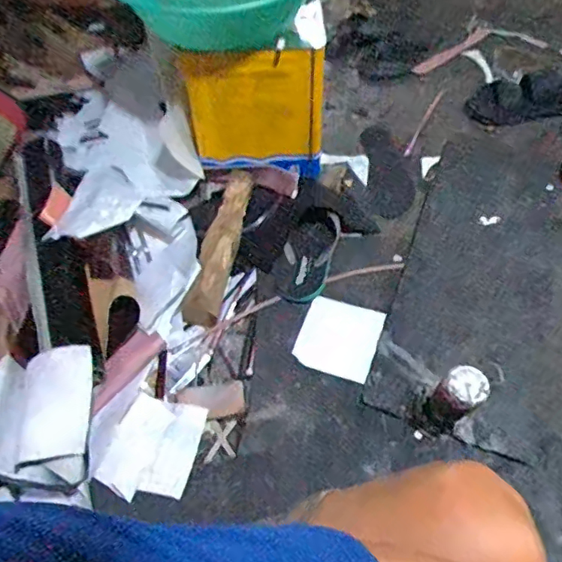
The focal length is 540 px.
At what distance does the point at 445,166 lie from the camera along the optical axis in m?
1.067

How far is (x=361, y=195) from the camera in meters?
1.000

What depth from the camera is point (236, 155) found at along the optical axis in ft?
3.334

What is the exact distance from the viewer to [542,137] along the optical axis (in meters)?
1.082

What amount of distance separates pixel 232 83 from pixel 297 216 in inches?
9.90

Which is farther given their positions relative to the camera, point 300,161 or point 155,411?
point 300,161

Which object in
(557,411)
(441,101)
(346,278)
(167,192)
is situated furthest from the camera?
(441,101)

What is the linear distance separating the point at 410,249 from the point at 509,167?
0.296 m

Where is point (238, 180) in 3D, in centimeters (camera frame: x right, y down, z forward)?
(-7.9, -18.6, 99.6)

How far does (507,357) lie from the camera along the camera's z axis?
2.676 feet

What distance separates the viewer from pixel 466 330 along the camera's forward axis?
33.49 inches

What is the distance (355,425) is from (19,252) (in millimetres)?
573

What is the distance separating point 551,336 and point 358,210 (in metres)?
0.376

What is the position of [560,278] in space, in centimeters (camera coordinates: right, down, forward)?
(47.2, -0.4, 90.6)

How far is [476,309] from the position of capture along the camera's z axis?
2.880 ft

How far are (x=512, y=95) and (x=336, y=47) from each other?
394 mm

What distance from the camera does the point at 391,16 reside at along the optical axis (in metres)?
1.305

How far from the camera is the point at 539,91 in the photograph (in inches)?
44.44

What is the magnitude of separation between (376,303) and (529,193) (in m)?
0.389

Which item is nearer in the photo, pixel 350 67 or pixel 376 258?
pixel 376 258

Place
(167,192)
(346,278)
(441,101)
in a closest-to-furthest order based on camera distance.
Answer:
1. (346,278)
2. (167,192)
3. (441,101)

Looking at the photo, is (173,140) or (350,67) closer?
(173,140)

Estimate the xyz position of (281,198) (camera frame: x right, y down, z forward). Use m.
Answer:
(0.001, -0.149, 0.974)
